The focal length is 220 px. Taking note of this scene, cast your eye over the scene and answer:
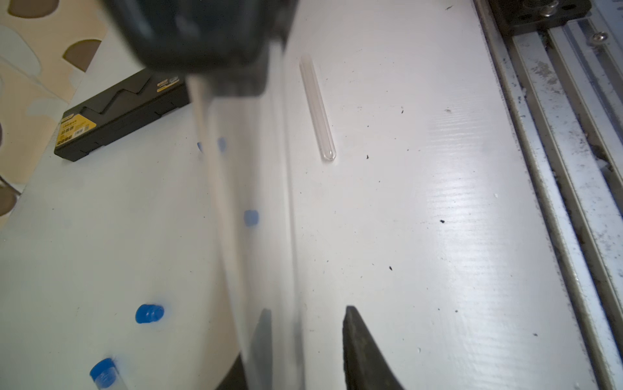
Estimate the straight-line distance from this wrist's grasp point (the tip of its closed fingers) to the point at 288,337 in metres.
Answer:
0.111

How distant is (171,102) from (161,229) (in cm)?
18.0

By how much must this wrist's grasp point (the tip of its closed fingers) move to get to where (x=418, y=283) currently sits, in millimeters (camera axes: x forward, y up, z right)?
(80, -16, 87)

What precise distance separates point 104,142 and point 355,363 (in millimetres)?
456

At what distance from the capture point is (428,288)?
17.2cm

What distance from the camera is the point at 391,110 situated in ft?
0.771

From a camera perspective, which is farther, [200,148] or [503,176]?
[200,148]

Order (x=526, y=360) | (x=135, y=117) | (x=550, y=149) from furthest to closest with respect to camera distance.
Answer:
(x=135, y=117)
(x=550, y=149)
(x=526, y=360)

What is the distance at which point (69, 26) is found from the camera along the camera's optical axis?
46.8cm

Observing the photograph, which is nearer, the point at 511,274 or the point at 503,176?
the point at 511,274

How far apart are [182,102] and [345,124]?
0.252 m

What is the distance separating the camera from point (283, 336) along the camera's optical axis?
186 millimetres

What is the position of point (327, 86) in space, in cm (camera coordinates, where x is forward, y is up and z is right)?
(26.9, 12.5, 2.1)

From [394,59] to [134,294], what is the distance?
1.273 ft

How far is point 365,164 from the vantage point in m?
0.221

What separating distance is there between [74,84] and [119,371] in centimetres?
56.4

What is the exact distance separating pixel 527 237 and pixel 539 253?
12 mm

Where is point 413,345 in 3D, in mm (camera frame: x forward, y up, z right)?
(162, -105, 76)

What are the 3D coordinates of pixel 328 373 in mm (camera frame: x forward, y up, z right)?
(169, -131, 14)

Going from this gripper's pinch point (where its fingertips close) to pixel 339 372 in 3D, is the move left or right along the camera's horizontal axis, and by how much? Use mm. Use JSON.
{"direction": "right", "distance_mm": 22}

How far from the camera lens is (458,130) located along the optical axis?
209 millimetres

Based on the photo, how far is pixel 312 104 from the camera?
0.264 meters

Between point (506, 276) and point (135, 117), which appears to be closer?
point (506, 276)

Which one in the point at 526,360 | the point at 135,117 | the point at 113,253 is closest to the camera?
the point at 526,360

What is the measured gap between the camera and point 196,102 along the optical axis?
322 mm

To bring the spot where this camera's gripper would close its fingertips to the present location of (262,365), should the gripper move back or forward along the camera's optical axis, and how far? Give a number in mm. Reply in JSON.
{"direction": "back", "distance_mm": 28}

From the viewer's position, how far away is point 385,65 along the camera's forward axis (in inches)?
10.12
